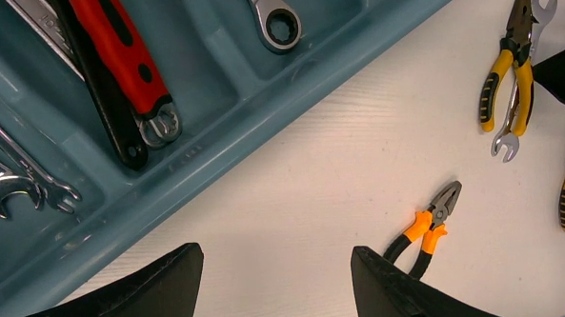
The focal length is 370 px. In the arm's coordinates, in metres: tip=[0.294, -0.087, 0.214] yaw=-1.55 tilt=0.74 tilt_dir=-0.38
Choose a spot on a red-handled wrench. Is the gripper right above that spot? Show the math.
Red-handled wrench: at (118, 32)
Spot straight below the gripper: (210, 184)
Gap right in the image: about -0.063 m
Gap up in the image: about 0.111 m
Image right, in the arm's axes = (cos(yaw), sin(yaw)) = (cos(-1.55), sin(-1.55)) = (0.021, -1.000)
Image up, in the arm's axes = (-sin(yaw), cos(yaw)) = (1.000, 0.021)
Move = gap right * image right + gap up * image up = -0.063 * (0.021, -1.000) + 0.111 * (1.000, 0.021) = (0.110, 0.065) m
Target = tip + move = (0.294, -0.087) + (0.110, 0.065) = (0.404, -0.022) m
Distance to move = sqrt(0.110^2 + 0.065^2) = 0.128 m
Lined up (within 0.02 m)? 0.128 >= 0.02, so no
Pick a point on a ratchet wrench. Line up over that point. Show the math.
Ratchet wrench: at (272, 21)
Spot straight below the gripper: (210, 184)
Gap right in the image: about 0.054 m
Gap up in the image: about 0.136 m
Image right, in the arm's axes = (cos(yaw), sin(yaw)) = (cos(-1.55), sin(-1.55)) = (0.021, -1.000)
Image up, in the arm's axes = (-sin(yaw), cos(yaw)) = (1.000, 0.021)
Move = gap right * image right + gap up * image up = 0.054 * (0.021, -1.000) + 0.136 * (1.000, 0.021) = (0.137, -0.051) m
Target = tip + move = (0.294, -0.087) + (0.137, -0.051) = (0.431, -0.138) m
Distance to move = sqrt(0.137^2 + (-0.051)^2) = 0.146 m
Lined up already (within 0.02 m)? 0.146 >= 0.02, so no
